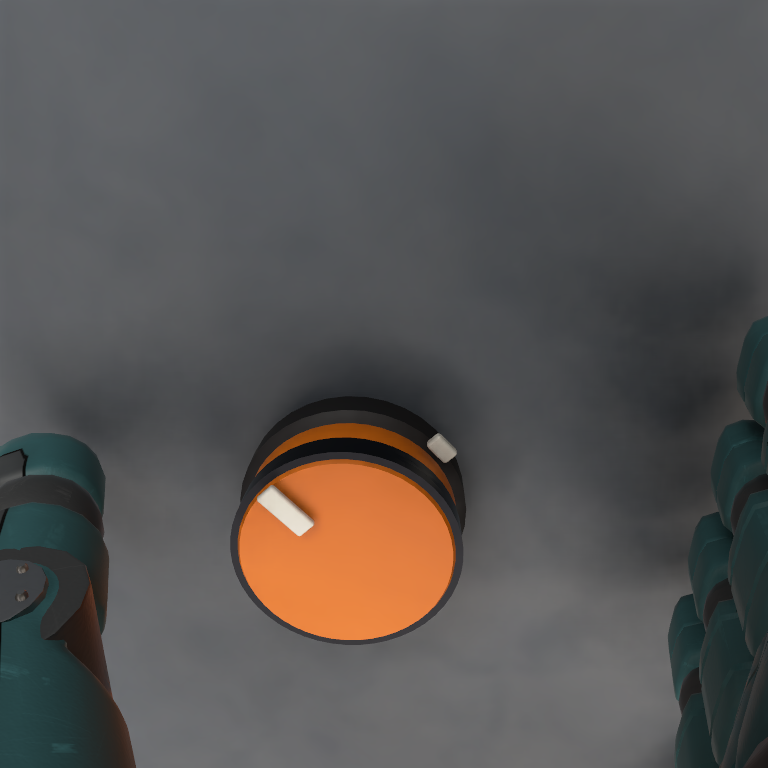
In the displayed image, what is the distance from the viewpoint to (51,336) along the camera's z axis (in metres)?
0.181

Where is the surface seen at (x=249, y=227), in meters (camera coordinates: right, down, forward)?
(-0.036, -0.042, 0.167)

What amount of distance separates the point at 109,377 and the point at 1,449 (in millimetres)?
34

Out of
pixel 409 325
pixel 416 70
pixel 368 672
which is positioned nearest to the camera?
pixel 416 70

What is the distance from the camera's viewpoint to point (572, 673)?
22.1 centimetres

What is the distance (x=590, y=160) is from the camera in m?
0.157

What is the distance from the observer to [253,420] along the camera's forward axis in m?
0.188

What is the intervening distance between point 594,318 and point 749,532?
6.9cm

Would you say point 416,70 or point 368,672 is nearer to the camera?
point 416,70

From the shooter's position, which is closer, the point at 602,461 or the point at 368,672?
the point at 602,461

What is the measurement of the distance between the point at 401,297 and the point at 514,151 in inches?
1.85

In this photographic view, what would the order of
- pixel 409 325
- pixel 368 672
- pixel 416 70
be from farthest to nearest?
pixel 368 672, pixel 409 325, pixel 416 70

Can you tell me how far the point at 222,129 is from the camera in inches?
6.21

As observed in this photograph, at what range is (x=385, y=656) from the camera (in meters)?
0.222

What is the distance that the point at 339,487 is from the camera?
0.160m

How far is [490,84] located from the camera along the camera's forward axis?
15.1 cm

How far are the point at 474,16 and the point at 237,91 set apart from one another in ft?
0.195

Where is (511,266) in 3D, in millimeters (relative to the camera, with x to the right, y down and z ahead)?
(34, -32, 168)

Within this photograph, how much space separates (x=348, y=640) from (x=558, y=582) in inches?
2.89

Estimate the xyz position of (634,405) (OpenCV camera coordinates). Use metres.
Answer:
(0.073, 0.006, 0.182)

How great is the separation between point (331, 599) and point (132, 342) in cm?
9.3

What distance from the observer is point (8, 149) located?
16.1 cm

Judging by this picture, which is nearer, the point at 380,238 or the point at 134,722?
the point at 380,238
